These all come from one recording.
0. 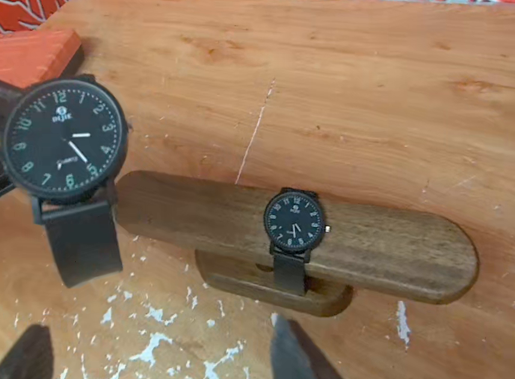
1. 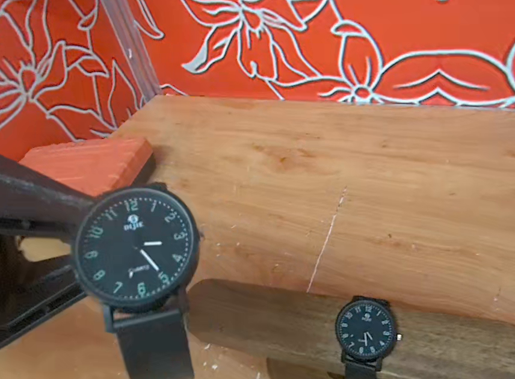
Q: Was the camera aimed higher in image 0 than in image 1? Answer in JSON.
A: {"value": "no"}
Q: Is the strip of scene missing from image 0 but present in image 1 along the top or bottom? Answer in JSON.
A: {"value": "top"}
